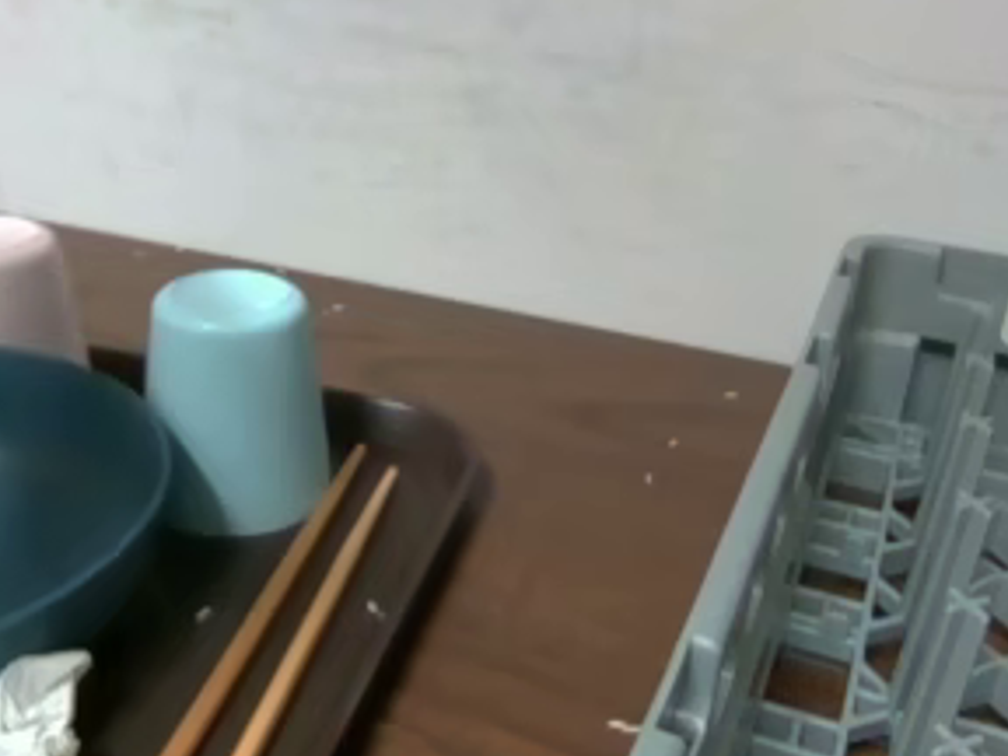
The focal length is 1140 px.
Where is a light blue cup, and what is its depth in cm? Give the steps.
Location: (236, 390)
Edge pixels: (220, 270), (251, 534)
Size in the image = sqrt((251 - 220)^2 + (534 - 270)^2) = 266 px
Real size ≈ 10.0 cm
Distance = focal length * real size / size in the image = 1140 * 10.0 / 266 = 42.9 cm
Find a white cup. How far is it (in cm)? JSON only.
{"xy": [8, 299], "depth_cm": 44.4}
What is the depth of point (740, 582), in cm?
25.9
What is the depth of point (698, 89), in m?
0.570
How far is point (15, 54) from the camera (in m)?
0.690
